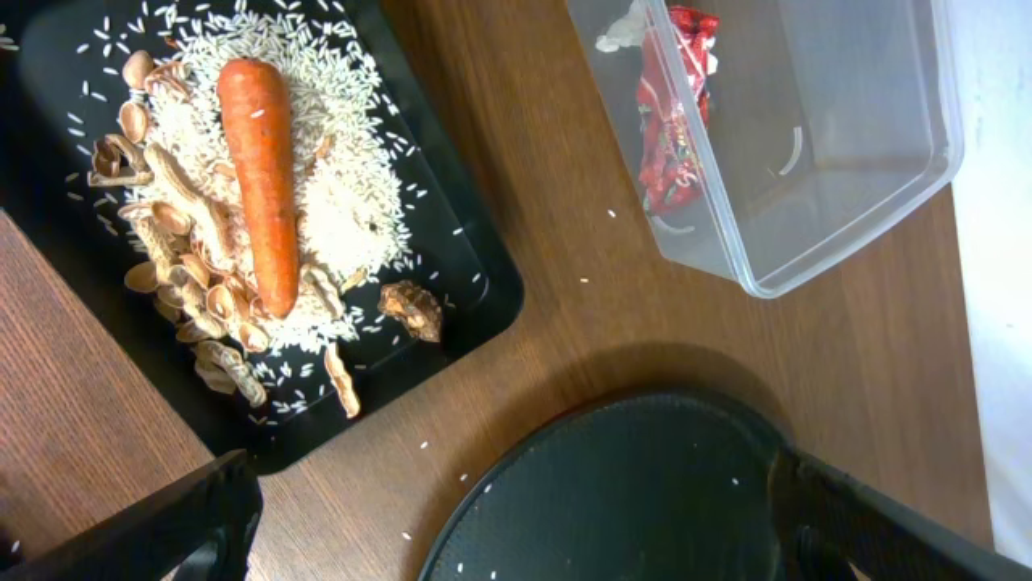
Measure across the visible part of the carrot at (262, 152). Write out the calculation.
Real size ≈ 12.8 cm
Edge pixels: (247, 59), (289, 312)
Size in pixels = √((289 − 247)² + (312 − 59)²) = 256 px
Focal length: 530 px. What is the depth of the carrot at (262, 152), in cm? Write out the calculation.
Distance = focal length × real size ÷ size in pixels = 530 × 12.8 ÷ 256 = 26.5 cm
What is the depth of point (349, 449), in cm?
32.9
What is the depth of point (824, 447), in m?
0.484
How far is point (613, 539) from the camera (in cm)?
41.0
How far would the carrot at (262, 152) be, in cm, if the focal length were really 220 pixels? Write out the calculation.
Distance = focal length × real size ÷ size in pixels = 220 × 12.8 ÷ 256 = 11.0 cm
